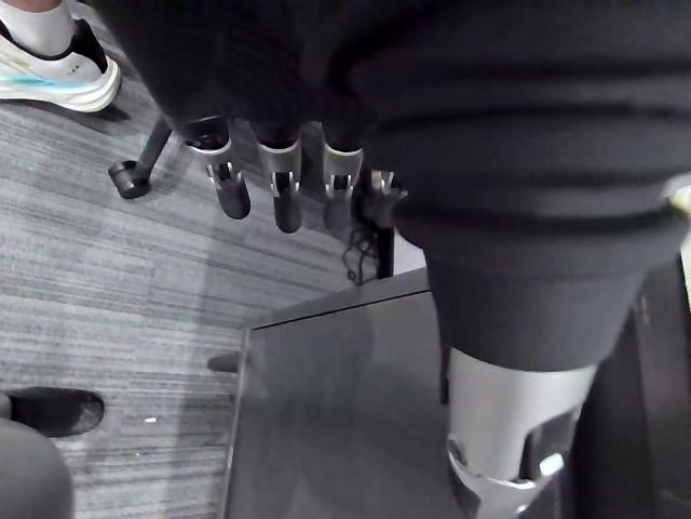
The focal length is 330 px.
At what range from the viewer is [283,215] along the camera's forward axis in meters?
0.19

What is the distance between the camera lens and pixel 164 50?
0.06 m

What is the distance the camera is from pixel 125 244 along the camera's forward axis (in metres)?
0.56

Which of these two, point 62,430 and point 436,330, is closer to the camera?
point 436,330

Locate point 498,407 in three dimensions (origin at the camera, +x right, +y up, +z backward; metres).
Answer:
(0.032, -0.030, -0.071)

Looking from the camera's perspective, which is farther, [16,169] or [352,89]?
[16,169]

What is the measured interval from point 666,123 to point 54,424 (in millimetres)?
670

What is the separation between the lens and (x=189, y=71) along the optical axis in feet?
0.22

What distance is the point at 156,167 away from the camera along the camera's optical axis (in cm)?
60.8

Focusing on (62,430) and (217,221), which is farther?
(217,221)

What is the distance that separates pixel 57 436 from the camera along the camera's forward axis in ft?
1.52

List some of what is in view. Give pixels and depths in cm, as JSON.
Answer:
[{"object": "grey floor", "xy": [120, 281], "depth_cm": 55.0}]

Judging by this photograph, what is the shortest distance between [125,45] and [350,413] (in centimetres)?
24.0

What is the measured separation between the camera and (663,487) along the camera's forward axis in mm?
135

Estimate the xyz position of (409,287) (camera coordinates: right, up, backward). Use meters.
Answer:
(0.038, -0.011, -0.217)

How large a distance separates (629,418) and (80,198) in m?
0.72

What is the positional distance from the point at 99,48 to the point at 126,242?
31.6 cm

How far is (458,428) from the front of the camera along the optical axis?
84 millimetres
